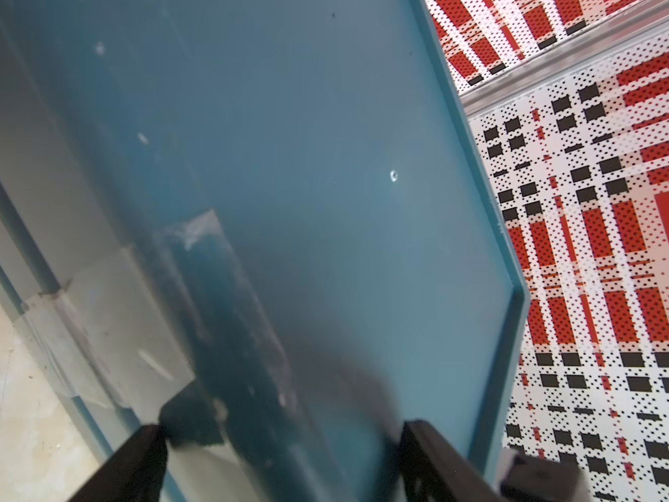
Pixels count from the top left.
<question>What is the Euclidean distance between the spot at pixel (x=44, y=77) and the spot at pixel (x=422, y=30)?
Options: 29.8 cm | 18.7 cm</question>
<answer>18.7 cm</answer>
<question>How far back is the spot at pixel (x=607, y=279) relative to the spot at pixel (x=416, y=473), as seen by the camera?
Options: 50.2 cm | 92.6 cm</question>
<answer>50.2 cm</answer>
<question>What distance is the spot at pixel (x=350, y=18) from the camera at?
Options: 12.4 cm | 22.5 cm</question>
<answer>12.4 cm</answer>
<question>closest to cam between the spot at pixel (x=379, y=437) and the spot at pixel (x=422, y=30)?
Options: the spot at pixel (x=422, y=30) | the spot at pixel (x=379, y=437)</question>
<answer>the spot at pixel (x=379, y=437)</answer>
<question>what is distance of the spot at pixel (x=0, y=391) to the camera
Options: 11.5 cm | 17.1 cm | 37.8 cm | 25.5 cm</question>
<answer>17.1 cm</answer>
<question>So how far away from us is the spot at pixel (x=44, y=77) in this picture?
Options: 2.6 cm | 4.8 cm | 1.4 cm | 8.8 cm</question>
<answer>4.8 cm</answer>
